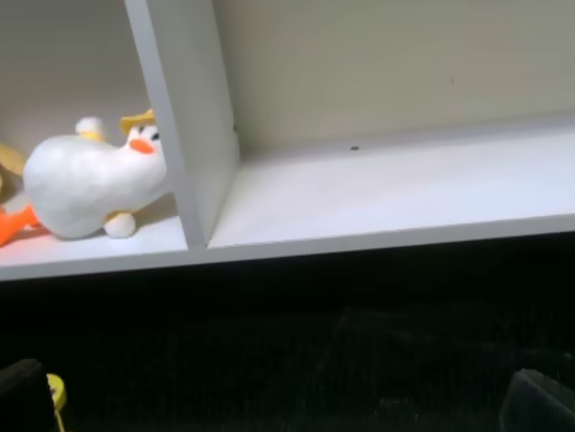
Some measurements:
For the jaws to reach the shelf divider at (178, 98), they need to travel 6.5 centimetres left, 0.4 centimetres up and 21.9 centimetres forward.
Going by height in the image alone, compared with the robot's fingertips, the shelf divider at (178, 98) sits higher.
